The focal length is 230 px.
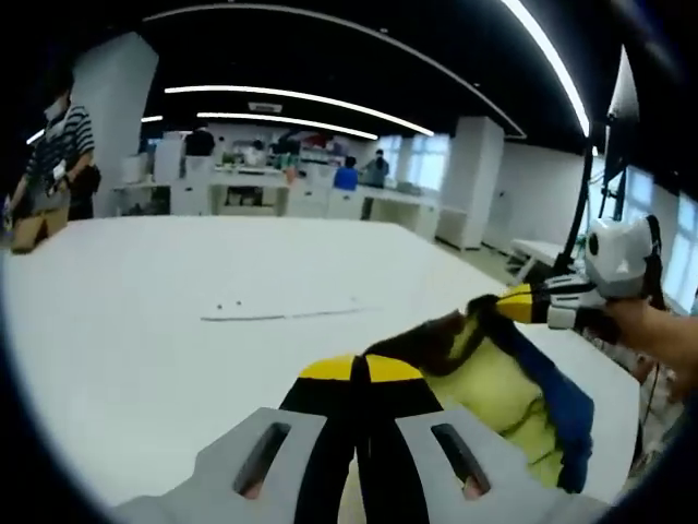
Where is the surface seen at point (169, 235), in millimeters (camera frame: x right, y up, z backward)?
(-542, 64, -496)

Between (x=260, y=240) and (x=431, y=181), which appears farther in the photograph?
(x=431, y=181)

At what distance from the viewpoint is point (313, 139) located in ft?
16.354

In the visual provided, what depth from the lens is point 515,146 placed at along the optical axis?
3.426 m

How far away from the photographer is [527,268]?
1637 mm

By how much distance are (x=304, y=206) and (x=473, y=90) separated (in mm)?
2975

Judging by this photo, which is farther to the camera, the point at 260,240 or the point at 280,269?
the point at 260,240

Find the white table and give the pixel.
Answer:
[142,328]

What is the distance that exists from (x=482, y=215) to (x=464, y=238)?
0.599 metres

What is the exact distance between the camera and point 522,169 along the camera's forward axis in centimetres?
336.3

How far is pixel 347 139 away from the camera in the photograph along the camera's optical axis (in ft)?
17.066

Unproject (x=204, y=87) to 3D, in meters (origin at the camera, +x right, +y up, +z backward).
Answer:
(-2.805, 3.083, -2.607)

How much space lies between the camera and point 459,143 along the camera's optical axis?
365.7 cm

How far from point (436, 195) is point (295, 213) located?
9.919ft

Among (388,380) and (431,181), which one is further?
(431,181)

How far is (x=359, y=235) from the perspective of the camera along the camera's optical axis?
0.793 metres

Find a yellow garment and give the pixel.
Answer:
(491, 384)

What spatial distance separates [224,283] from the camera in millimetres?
363

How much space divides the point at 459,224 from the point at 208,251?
3.925m
